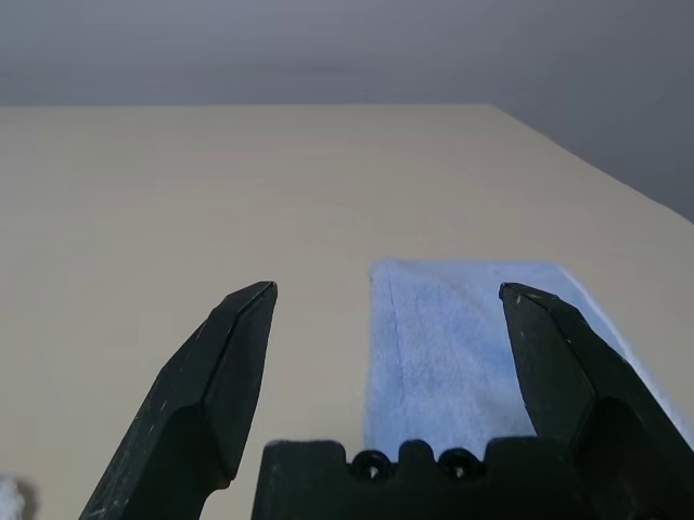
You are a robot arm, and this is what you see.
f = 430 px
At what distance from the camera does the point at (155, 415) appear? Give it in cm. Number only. 7.4
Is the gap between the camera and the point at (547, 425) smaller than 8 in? Yep.
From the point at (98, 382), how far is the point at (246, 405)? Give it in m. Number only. 0.173
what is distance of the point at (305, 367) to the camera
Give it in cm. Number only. 24.3
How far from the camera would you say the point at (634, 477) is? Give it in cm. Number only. 7.3
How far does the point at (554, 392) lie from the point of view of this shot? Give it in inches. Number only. 3.7
